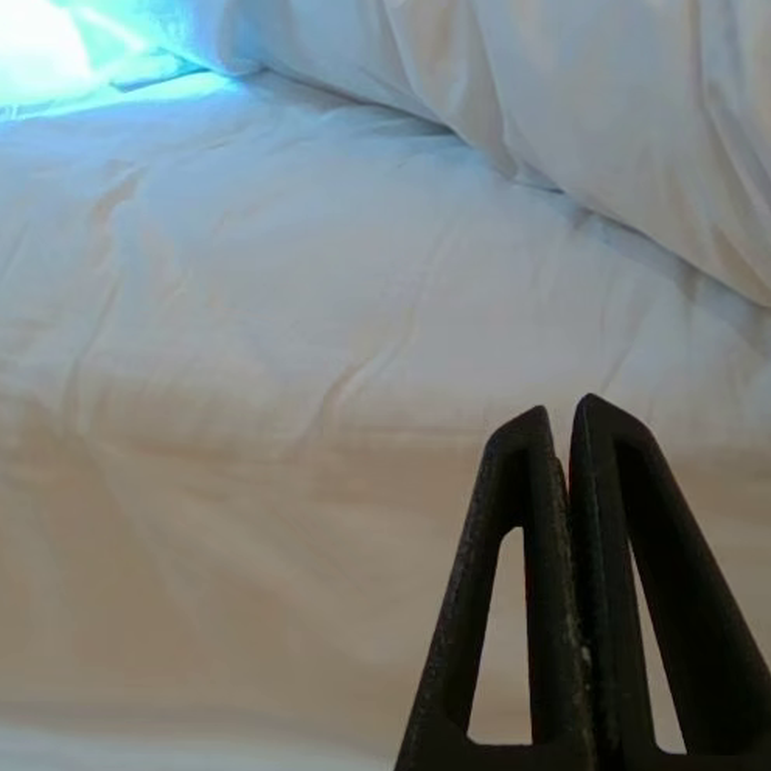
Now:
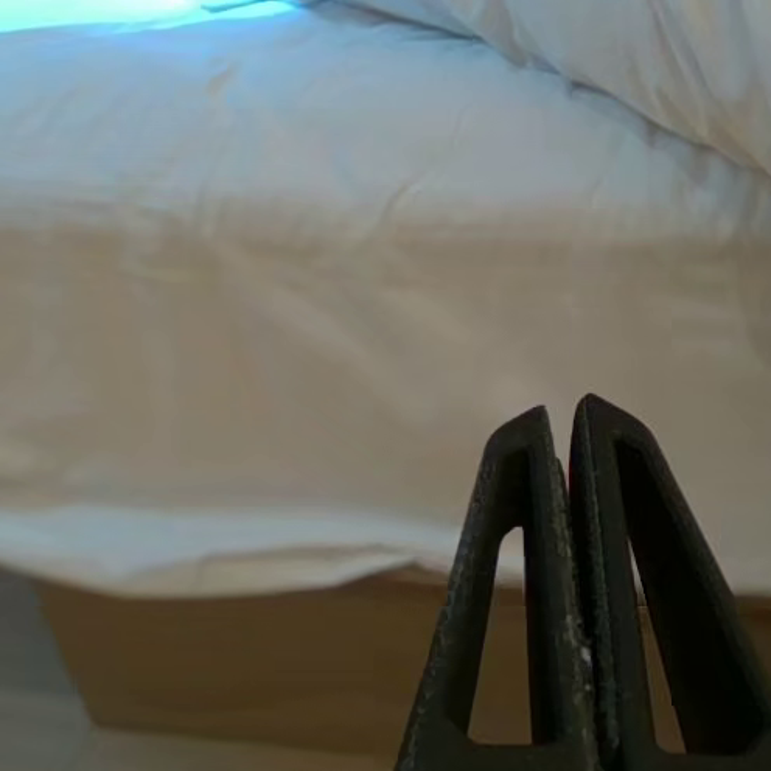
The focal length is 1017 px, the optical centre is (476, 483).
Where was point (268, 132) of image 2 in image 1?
[169, 282]
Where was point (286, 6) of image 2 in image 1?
[218, 82]
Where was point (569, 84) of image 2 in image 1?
[580, 211]
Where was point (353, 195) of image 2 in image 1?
[281, 378]
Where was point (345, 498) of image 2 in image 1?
[287, 740]
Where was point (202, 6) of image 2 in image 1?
[111, 83]
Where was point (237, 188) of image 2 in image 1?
[123, 366]
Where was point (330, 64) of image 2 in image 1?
[260, 175]
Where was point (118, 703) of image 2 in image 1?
out of view
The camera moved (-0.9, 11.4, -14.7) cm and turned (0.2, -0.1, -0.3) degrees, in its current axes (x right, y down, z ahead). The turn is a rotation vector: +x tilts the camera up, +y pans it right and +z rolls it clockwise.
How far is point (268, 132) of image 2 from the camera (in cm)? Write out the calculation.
In image 1: (169, 282)
Lens distortion: small
Corrected for the turn = (169, 282) rotated by (-0.2, 0.1, 0.3) degrees = (172, 284)
Disparity in y = 284 − 132 = 152 px
Pixels from centre = 284 − 483 = -199 px
Depth = (focal length × move down − pixels from centre × move ahead) / disparity = (1017 × 11.4 − (-199) × (-14.7)) / 152 = (11593.8 − 2925.3) / 152 = 8668.5 / 152 = 57.0 cm
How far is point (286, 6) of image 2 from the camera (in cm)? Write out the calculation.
In image 1: (218, 82)
Lens distortion: small
Corrected for the turn = (218, 82) rotated by (-0.2, 0.1, 0.3) degrees = (222, 85)
Disparity in y = 85 − 6 = 79 px
Pixels from centre = 85 − 483 = -398 px
Depth = (focal length × move down − pixels from centre × move ahead) / disparity = (1017 × 11.4 − (-398) × (-14.7)) / 79 = (11593.8 − 5850.6) / 79 = 5743.2 / 79 = 72.7 cm
